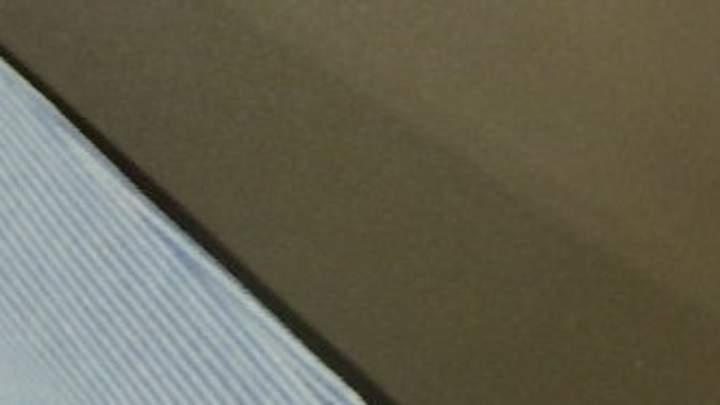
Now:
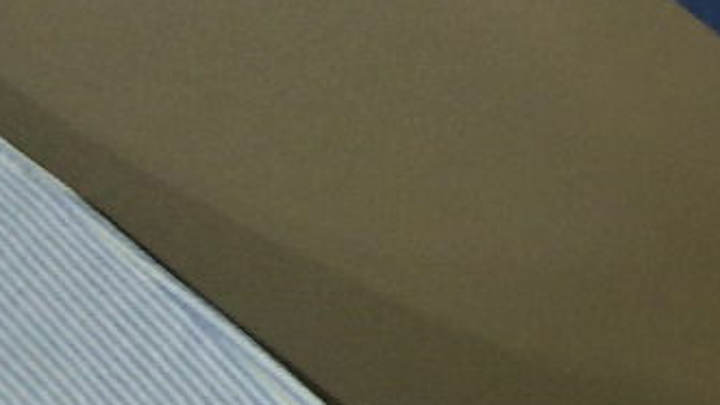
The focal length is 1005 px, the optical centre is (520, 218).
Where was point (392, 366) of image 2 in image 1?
[452, 248]
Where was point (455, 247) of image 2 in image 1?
[518, 130]
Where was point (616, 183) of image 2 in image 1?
[682, 67]
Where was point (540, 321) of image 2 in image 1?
[601, 204]
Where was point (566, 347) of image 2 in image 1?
[627, 231]
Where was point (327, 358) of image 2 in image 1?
[388, 239]
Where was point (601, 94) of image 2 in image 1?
out of view
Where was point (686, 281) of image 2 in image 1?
out of view
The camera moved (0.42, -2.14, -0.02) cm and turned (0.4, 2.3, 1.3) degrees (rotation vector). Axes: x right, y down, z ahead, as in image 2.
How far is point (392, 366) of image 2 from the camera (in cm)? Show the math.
In image 1: (452, 248)
Lens distortion: small
Without the rotation = (452, 248) rotated by (-0.4, -2.3, -1.3) degrees = (412, 257)
Disparity in y = 257 - 366 = -109 px
Pixels from centre = 257 - 218 = 39 px
Depth = (focal length * move down - pixels from centre * move ahead) / disparity = (1005 * (-2.14) - 39 * (-0.02)) / (-109) = (-2150.7 - (-0.78)) / (-109) = -2149.92 / (-109) = 19.7 cm
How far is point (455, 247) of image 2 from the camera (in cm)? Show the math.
In image 1: (518, 130)
Lens distortion: small
Without the rotation = (518, 130) rotated by (-0.4, -2.3, -1.3) degrees = (476, 138)
Disparity in y = 138 - 247 = -109 px
Pixels from centre = 138 - 218 = -80 px
Depth = (focal length * move down - pixels from centre * move ahead) / disparity = (1005 * (-2.14) - (-80) * (-0.02)) / (-109) = (-2150.7 - 1.6) / (-109) = -2152.3 / (-109) = 19.7 cm
